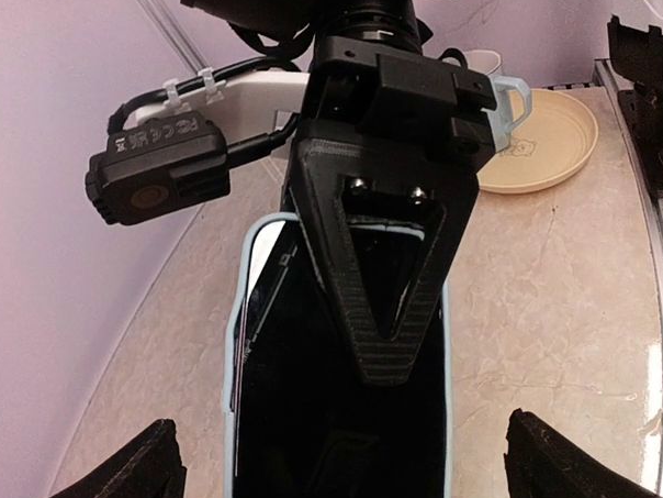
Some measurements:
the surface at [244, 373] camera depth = 4 inches
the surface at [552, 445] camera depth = 3 inches
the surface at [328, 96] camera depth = 5 inches
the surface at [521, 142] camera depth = 17 inches
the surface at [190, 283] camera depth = 23 inches
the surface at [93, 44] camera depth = 22 inches
